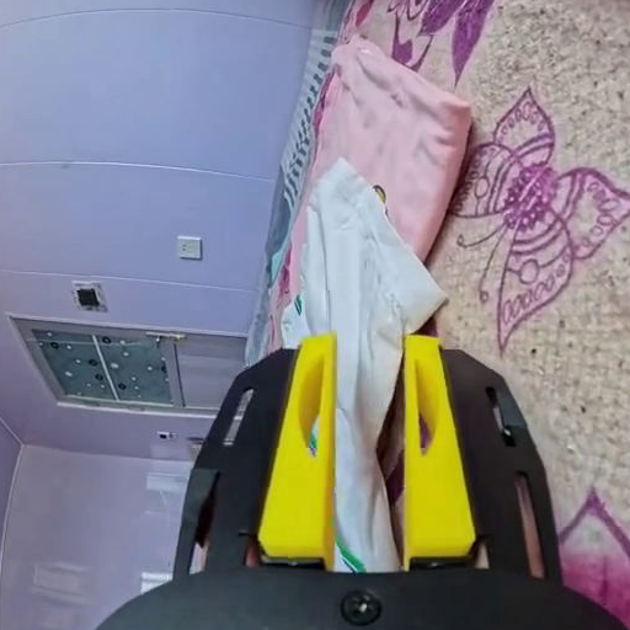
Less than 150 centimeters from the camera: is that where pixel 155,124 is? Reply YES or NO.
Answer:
YES
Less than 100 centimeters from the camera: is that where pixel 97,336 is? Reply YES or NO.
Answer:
NO
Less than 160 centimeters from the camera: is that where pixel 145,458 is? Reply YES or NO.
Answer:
NO
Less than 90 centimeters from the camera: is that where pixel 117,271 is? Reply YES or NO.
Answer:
NO
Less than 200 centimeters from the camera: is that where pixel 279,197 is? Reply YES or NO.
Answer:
YES
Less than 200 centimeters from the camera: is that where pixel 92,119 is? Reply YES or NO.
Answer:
YES
